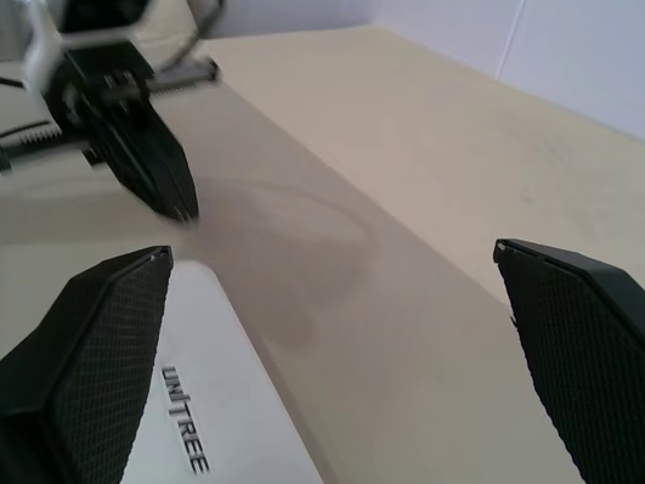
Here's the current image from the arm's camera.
Question: depth of the surface at (136, 15) relative to the surface at (548, 298), how much more
Answer: The surface at (136, 15) sits 13 centimetres further back.

Question: depth of the surface at (396, 18) relative to the surface at (595, 426), how much more
Answer: The surface at (396, 18) sits 75 centimetres further back.

Question: Is the surface at (610, 324) in excess of 4 centimetres from the lens? Return a boolean.
Answer: True

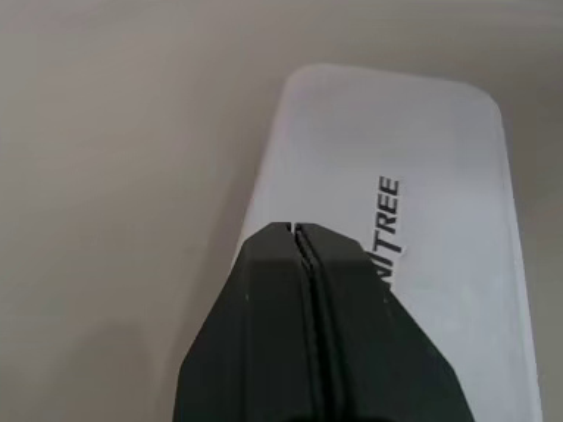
Question: Is the surface at (271, 322) in excess of 3 centimetres from the lens? Return a boolean.
Answer: True

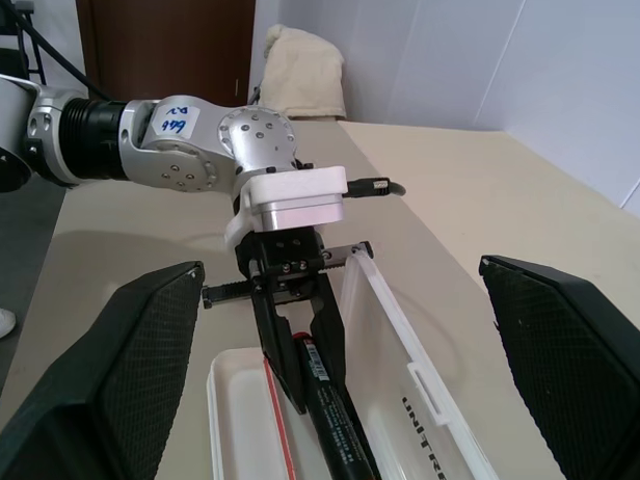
Question: Is the surface at (577, 396) in excess of 9 centimetres from the lens? Return a boolean.
Answer: False

